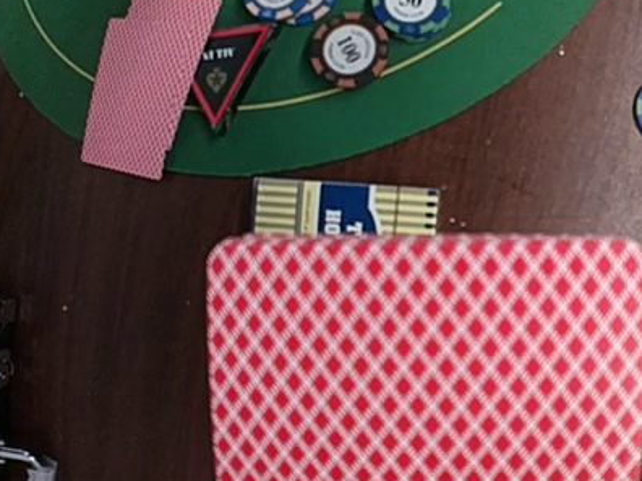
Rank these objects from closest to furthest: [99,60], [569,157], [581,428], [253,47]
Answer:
[581,428] < [569,157] < [253,47] < [99,60]

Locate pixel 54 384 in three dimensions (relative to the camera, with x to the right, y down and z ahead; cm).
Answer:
(-17.9, 9.4, 32.6)

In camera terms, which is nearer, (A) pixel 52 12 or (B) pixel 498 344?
(B) pixel 498 344

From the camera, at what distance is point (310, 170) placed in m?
0.282

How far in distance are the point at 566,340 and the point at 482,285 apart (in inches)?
0.54

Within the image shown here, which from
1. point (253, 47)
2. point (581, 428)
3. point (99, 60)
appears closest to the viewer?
point (581, 428)

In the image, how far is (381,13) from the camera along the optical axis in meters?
0.260

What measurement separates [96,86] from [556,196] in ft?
0.887

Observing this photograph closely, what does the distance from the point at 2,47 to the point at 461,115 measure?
315 millimetres

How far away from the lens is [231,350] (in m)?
0.078

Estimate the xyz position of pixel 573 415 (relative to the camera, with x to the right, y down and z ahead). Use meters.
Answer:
(0.034, 0.024, 0.066)

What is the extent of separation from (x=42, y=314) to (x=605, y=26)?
37.8 centimetres

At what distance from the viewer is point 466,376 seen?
0.229ft

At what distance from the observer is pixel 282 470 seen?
2.98 inches

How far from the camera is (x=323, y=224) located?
10.32 inches

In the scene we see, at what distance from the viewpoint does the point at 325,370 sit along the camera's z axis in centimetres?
7.5

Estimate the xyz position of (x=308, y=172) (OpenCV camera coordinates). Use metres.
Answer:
(-0.006, -0.035, 0.282)

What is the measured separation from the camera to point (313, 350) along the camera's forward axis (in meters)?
0.075

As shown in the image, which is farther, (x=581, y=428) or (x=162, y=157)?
(x=162, y=157)

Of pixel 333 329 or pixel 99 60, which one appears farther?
pixel 99 60

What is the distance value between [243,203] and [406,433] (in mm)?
231

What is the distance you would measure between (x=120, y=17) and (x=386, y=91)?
0.571ft

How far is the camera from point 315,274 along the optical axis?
75 millimetres
